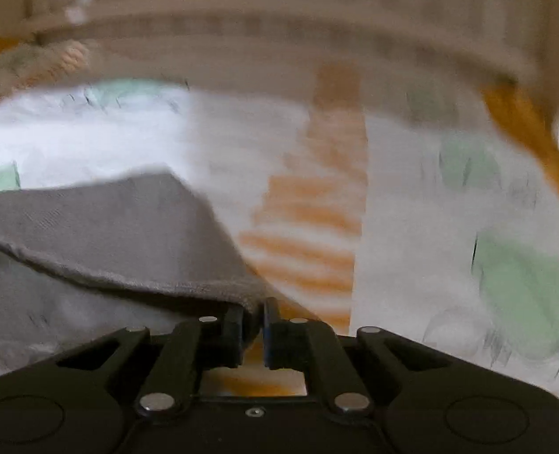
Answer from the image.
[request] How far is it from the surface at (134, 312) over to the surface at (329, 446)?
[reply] approx 13.9 cm
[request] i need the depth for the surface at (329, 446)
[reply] 4.6 cm from the camera.
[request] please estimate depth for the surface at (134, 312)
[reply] Its depth is about 15.6 cm.
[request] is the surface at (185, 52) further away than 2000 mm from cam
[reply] no
